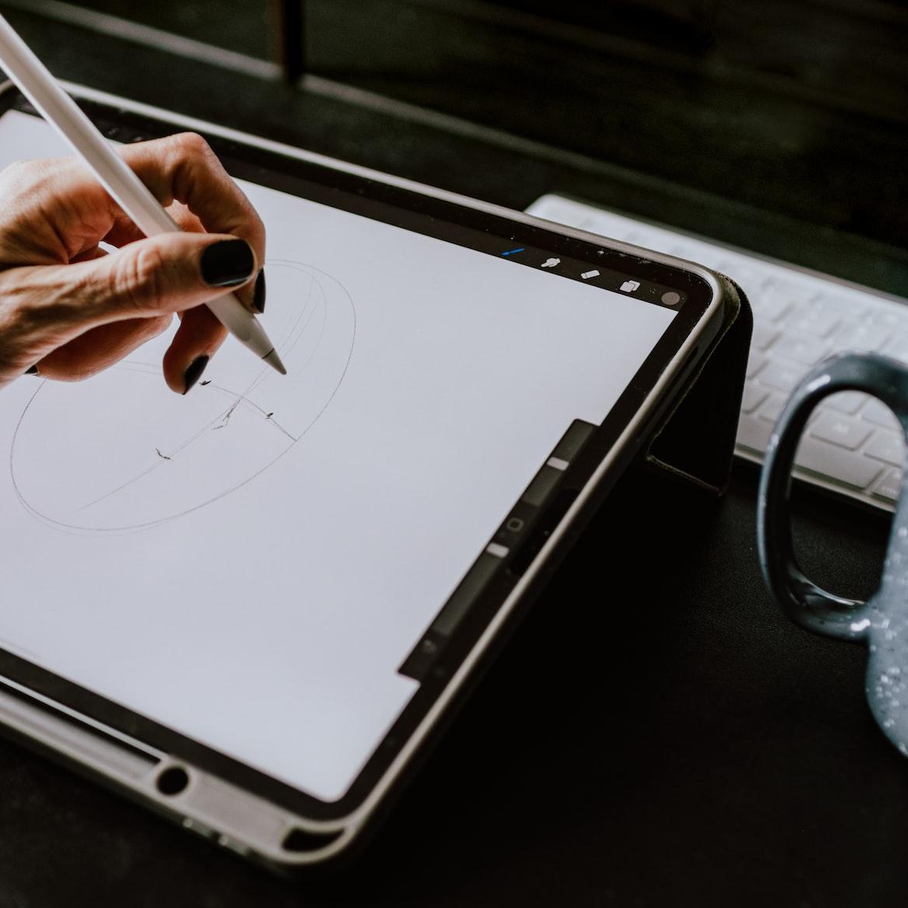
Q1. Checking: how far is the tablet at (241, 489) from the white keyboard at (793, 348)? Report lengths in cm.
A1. 21.6 centimetres.

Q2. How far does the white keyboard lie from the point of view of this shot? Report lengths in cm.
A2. 60.8 centimetres.

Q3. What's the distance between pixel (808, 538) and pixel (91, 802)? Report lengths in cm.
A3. 24.9 centimetres.

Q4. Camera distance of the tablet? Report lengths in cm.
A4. 53.5 centimetres.

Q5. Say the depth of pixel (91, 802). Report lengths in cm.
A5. 50.1 centimetres.

